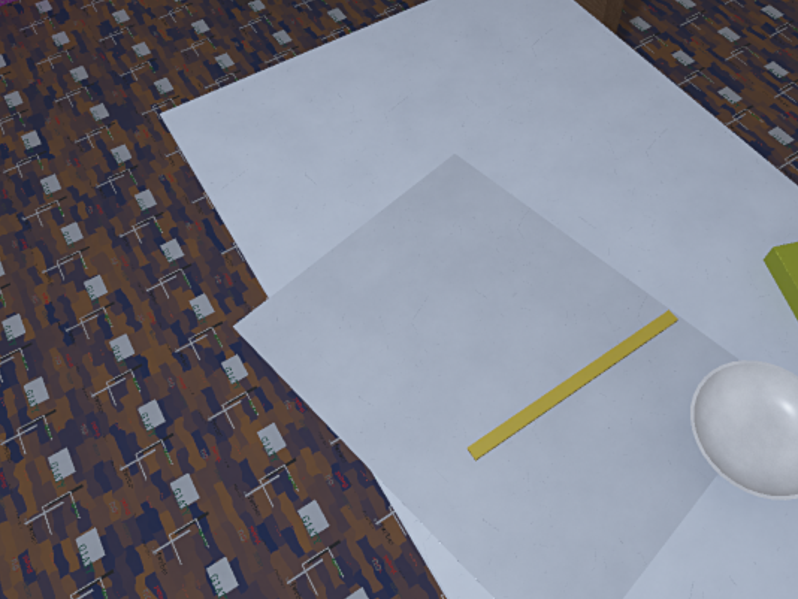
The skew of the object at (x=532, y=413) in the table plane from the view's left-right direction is 32 deg.
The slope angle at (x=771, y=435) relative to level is 0 deg.
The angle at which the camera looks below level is 60 deg.
